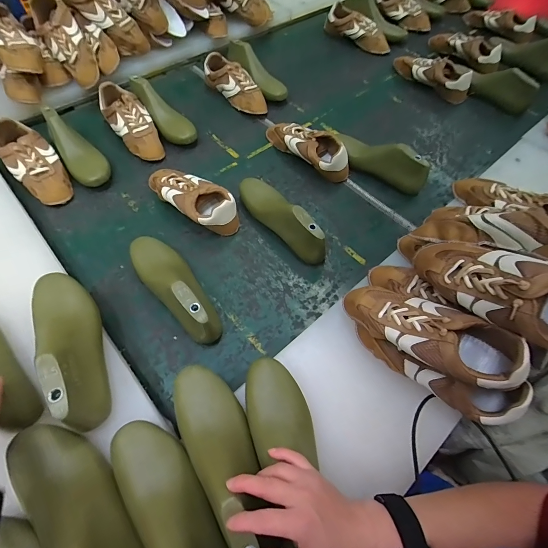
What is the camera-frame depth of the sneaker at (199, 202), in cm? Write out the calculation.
Edges: (149, 177), (240, 224)
True size across the line of sight ≈ 21.2 cm
Size in pixels = √((240 - 149)² + (224 - 177)²) = 102 px
Focal length ≈ 310 px
Depth = focal length × true size / size in pixels = 310 × 21.2 / 102 = 64.4 cm
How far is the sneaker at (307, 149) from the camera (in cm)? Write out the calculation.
Edges: (267, 127), (348, 176)
True size across the line of sight ≈ 22.5 cm
Size in pixels = √((348 - 267)² + (176 - 127)²) = 95 px
Depth = focal length × true size / size in pixels = 310 × 22.5 / 95 = 73.4 cm
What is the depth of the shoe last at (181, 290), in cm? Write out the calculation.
Edges: (135, 239), (221, 336)
True size across the line of sight ≈ 22.3 cm
Size in pixels = √((221 - 135)² + (336 - 239)²) = 130 px
Depth = focal length × true size / size in pixels = 310 × 22.3 / 130 = 53.2 cm
